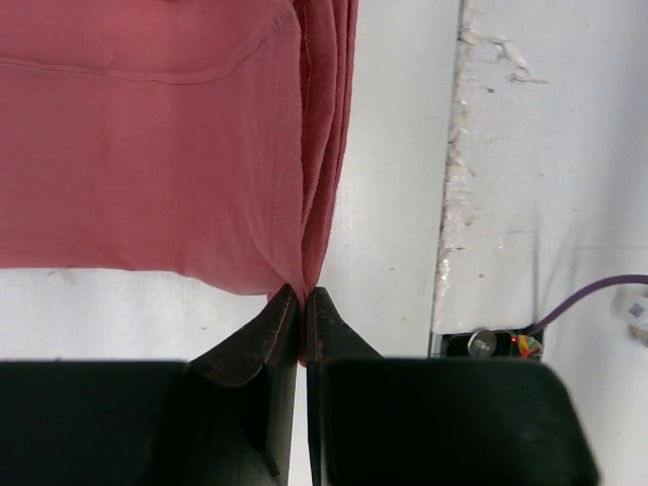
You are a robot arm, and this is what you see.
distance from camera to pixel (472, 244): 34.5 cm
pixel (479, 181) to pixel (546, 263) dist: 11.1 cm
measured depth of pixel (174, 356): 30.1 cm
viewer distance to pixel (479, 181): 33.5 cm
closest between pixel (546, 263) and pixel (337, 216): pixel (337, 216)
viewer distance to pixel (112, 258): 27.3 cm
viewer distance to pixel (111, 418): 3.1 cm
